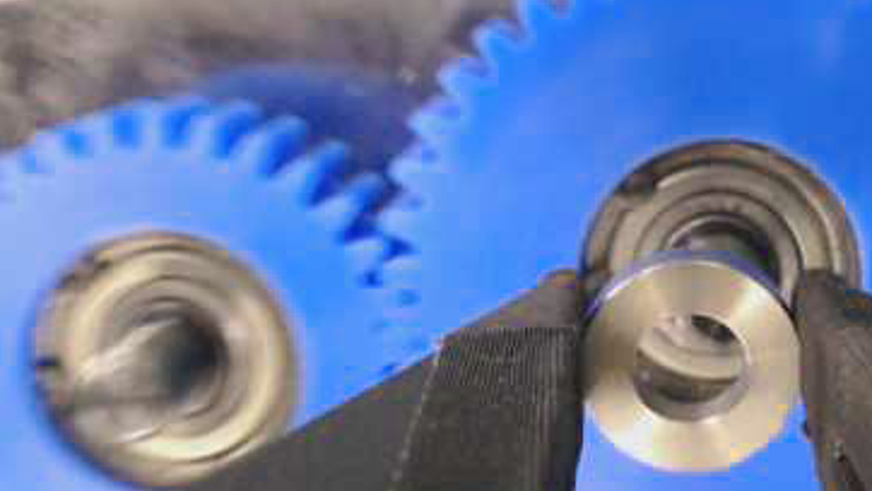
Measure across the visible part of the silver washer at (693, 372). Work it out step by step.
Actual span: about 2.3 cm
Edges: (693, 256), (693, 472)
Span in the image = 472 - 256 = 216 px
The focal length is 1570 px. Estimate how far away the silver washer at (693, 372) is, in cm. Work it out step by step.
Depth = focal length * actual span / span in the image = 1570 * 2.3 / 216 = 16.7 cm
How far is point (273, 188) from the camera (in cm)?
18.9
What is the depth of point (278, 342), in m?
0.196
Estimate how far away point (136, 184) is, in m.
0.190
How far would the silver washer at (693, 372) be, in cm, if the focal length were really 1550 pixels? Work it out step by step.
Depth = focal length * actual span / span in the image = 1550 * 2.3 / 216 = 16.5 cm
